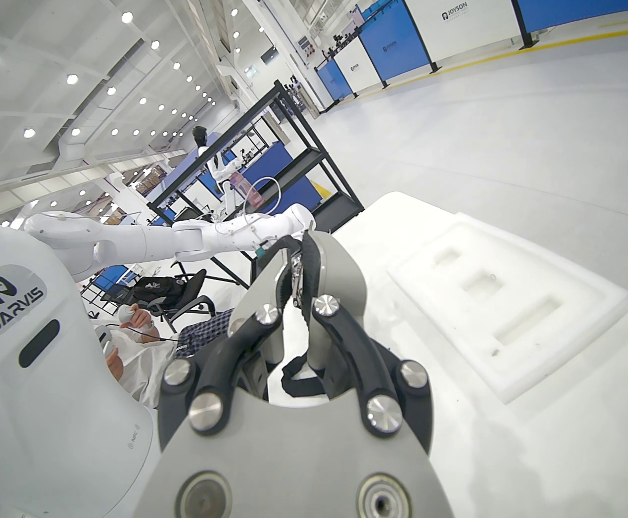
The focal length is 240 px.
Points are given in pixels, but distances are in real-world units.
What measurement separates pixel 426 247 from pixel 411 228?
0.378ft

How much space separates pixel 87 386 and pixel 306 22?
7.323 metres

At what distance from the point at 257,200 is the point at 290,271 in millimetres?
1252

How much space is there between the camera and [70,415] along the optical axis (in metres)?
0.279

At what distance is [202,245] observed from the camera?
574 millimetres

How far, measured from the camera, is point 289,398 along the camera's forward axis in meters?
0.510

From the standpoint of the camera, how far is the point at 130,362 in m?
0.827

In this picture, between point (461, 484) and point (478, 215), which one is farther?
point (478, 215)

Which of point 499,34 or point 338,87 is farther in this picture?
point 338,87

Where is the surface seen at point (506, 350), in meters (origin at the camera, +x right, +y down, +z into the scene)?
(0.259, 0.123, 0.317)

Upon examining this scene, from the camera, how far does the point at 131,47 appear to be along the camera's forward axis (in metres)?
3.517

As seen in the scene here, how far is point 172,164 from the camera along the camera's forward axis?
212.09 inches

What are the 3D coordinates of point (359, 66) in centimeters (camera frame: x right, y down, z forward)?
(91.8, -395.1, 450.5)

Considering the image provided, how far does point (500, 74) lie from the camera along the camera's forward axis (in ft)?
7.024

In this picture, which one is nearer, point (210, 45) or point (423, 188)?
point (423, 188)

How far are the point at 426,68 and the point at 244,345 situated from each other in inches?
207.88

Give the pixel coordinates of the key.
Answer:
(296, 278)

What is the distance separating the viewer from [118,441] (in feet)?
1.114
